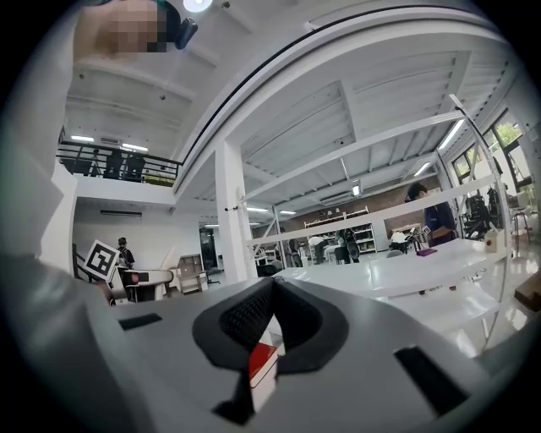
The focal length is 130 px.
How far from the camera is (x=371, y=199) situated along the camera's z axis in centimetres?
408.8

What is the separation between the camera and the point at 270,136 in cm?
175.9

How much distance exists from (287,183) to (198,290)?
14.828 feet

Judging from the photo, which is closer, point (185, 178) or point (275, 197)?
point (275, 197)

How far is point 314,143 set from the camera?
79.84 inches

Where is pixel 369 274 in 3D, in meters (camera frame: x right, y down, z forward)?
(0.723, 0.442, 0.774)

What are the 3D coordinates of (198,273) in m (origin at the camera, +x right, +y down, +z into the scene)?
(-2.472, 1.925, 3.665)

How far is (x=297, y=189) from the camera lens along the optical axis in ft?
3.99

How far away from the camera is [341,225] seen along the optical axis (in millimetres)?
682

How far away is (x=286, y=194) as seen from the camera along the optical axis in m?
1.31

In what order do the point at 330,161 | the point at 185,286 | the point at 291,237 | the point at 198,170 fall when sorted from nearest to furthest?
the point at 330,161 < the point at 291,237 < the point at 198,170 < the point at 185,286

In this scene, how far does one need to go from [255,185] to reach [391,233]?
528.0 centimetres

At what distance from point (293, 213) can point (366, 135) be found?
3.69 m

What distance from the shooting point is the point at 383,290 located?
0.52 metres

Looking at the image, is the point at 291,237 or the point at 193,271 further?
the point at 193,271

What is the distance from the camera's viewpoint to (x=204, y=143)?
1.61m

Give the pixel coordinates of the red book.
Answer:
[260,359]

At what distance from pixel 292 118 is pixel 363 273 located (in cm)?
193.7
